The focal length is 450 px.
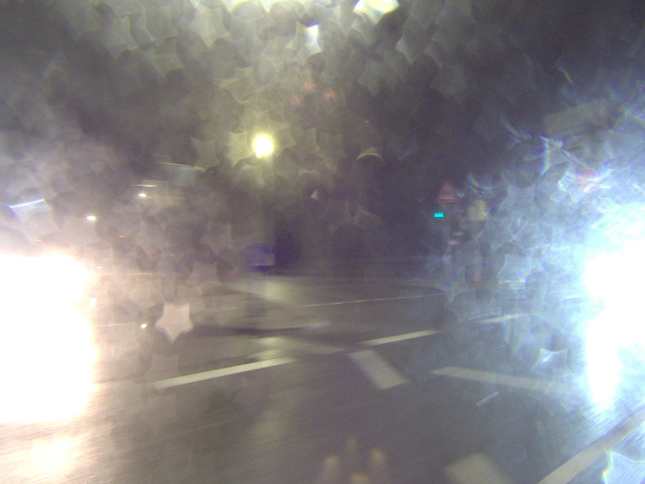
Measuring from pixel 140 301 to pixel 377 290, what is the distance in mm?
7105

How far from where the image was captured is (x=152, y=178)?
10.6 metres

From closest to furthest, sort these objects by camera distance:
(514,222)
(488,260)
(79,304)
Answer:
(79,304), (488,260), (514,222)

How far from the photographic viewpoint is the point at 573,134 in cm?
1528

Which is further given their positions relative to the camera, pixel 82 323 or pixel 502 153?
pixel 502 153

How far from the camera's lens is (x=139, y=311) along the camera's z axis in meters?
9.79

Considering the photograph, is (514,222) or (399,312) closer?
(399,312)

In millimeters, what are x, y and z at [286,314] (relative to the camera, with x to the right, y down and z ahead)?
(-692, 1332, 8558)

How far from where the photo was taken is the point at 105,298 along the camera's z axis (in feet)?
40.0

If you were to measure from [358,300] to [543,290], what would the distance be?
550cm

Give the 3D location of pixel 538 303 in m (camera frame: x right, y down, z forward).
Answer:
(4.97, 1.37, 10.38)

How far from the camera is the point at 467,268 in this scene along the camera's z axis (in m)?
27.0

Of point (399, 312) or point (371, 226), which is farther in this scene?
point (371, 226)

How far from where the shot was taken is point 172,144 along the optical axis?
3424cm

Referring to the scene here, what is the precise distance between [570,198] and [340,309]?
10.1 m

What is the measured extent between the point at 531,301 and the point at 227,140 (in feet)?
26.2

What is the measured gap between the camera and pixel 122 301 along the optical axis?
12062 millimetres

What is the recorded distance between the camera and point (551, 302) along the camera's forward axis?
10.3 metres

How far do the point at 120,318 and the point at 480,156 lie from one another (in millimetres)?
35233

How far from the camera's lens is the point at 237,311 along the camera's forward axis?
8527mm

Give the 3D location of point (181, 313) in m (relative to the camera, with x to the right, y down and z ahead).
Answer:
(-2.83, 1.39, 8.91)

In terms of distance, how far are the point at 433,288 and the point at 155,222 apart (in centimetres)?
6597

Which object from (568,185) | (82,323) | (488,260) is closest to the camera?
(82,323)
